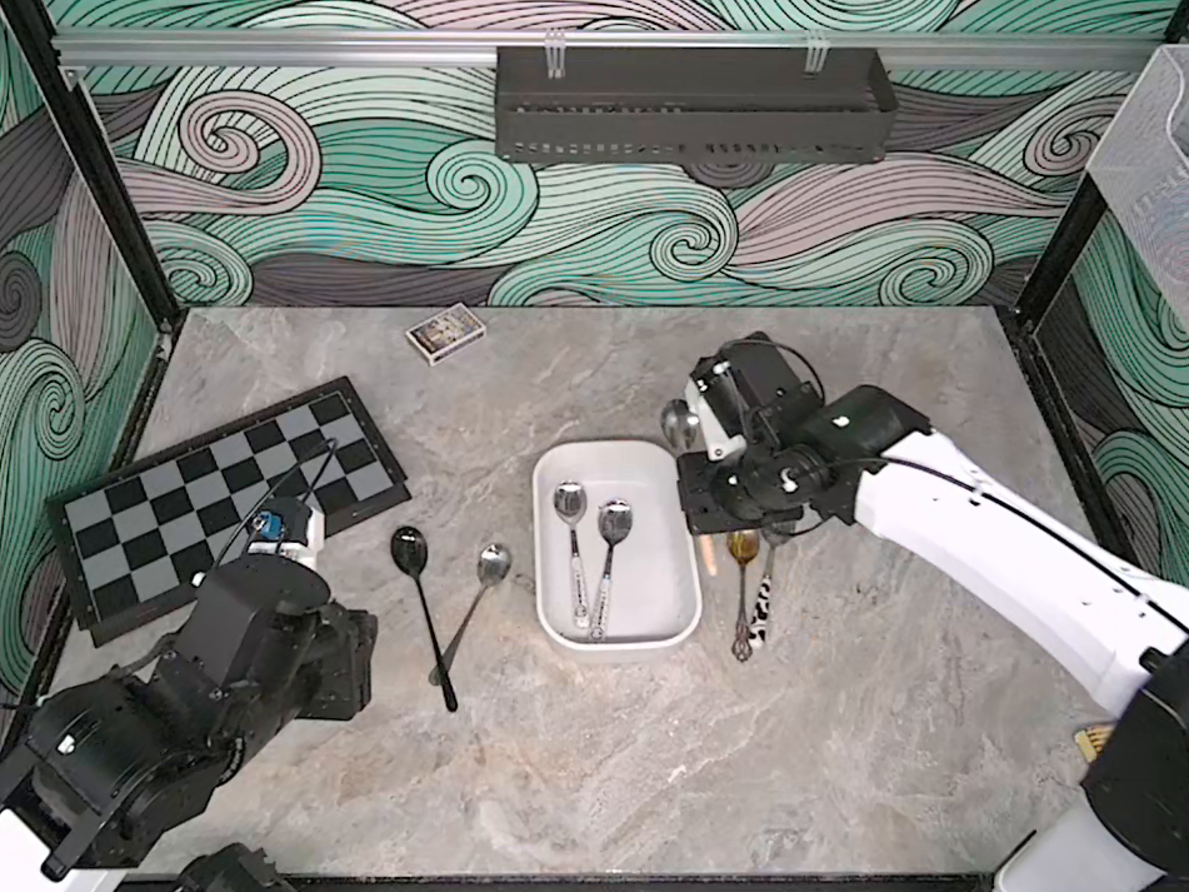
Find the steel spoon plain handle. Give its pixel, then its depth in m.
(494, 562), 0.973 m
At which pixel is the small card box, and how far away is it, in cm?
(441, 334), 119.1 cm
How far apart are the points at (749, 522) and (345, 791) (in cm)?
45.1
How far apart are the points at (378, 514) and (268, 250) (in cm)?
40.7
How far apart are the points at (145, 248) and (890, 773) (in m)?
1.066
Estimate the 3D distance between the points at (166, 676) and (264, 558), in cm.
8.0
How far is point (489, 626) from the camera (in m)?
0.948
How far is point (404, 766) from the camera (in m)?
0.855
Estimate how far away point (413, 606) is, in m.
0.963
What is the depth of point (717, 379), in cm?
66.3
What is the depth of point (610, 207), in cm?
115.6
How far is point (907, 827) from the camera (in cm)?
81.8
